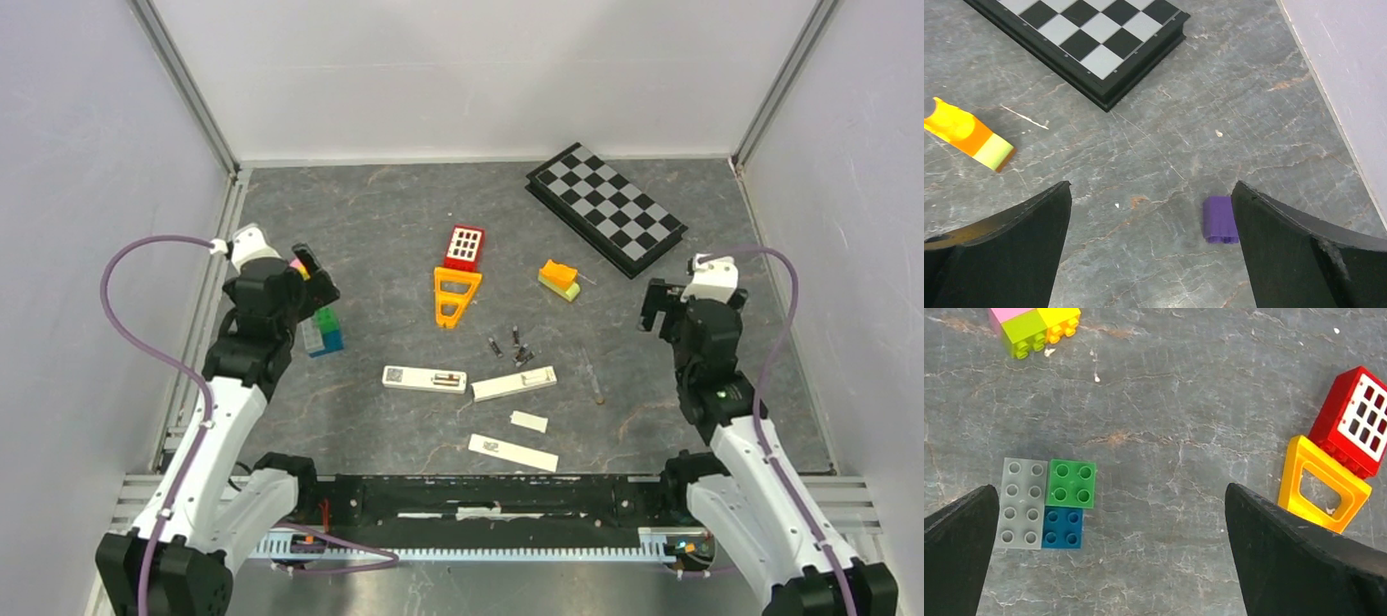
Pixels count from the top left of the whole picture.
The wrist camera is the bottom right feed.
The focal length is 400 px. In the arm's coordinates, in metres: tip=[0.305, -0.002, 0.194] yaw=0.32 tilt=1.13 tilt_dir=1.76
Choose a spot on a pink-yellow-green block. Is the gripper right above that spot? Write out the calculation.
Pink-yellow-green block: at (1034, 314)
Going straight down, the gripper lands at: (1056, 516)
Error right in the picture ≈ -0.024 m
Error up in the picture ≈ 0.157 m
Picture right, in the arm's axes = (cos(yaw), sin(yaw)) = (cos(0.32), sin(0.32)) = (0.949, 0.315)
Picture up, in the arm's axes = (-sin(yaw), cos(yaw)) = (-0.315, 0.949)
Move = error right * picture right + error up * picture up = -0.024 * (0.949, 0.315) + 0.157 * (-0.315, 0.949) = (-0.072, 0.141) m
New position = tip + move = (0.305, -0.002) + (-0.072, 0.141) = (0.233, 0.139) m
Length of the move = sqrt((-0.072)^2 + 0.141^2) = 0.158 m
Lined up (within 0.02 m)? 0.158 >= 0.02, so no
